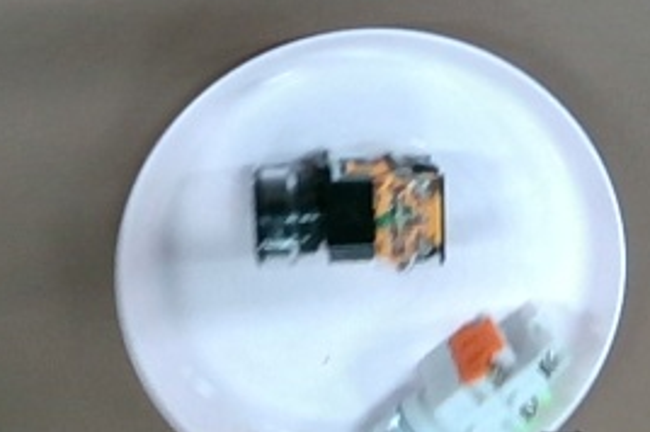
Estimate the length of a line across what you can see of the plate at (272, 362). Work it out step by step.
Physical size: about 18.8 cm
Opposite edges: (117, 270), (624, 270)
Apparent size = 624 - 117 = 507 px
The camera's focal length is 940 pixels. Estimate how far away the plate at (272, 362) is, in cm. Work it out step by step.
Depth = focal length * physical size / apparent size = 940 * 18.8 / 507 = 34.9 cm
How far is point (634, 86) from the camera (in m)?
0.35
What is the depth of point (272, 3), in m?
0.34
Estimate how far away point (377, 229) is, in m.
0.33
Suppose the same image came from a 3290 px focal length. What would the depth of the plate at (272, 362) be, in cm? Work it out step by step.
Depth = focal length * physical size / apparent size = 3290 * 18.8 / 507 = 122.0 cm
